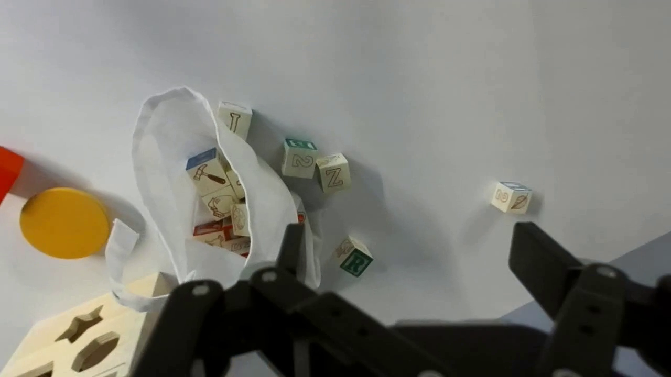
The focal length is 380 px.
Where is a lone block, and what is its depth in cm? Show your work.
Location: (510, 197)
Endpoints: (507, 212), (515, 183)
Size in pixels = sqrt((515 - 507)^2 + (212 - 183)^2) = 30 px
True size: about 3.7 cm
Depth = focal length * true size / size in pixels = 380 * 3.7 / 30 = 46.9 cm
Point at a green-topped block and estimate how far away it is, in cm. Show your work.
Location: (299, 158)
Endpoints: (297, 177), (302, 140)
Size in pixels = sqrt((302 - 297)^2 + (177 - 140)^2) = 37 px
True size: about 3.7 cm
Depth = focal length * true size / size in pixels = 380 * 3.7 / 37 = 38.0 cm
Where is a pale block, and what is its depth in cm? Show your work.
Location: (333, 173)
Endpoints: (329, 155), (337, 191)
Size in pixels = sqrt((337 - 329)^2 + (191 - 155)^2) = 37 px
True size: about 3.9 cm
Depth = focal length * true size / size in pixels = 380 * 3.9 / 37 = 40.1 cm
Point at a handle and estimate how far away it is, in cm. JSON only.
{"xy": [119, 243], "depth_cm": 38.2}
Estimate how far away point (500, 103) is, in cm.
43.2
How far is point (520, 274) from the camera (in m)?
0.15
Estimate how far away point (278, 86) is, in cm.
37.1
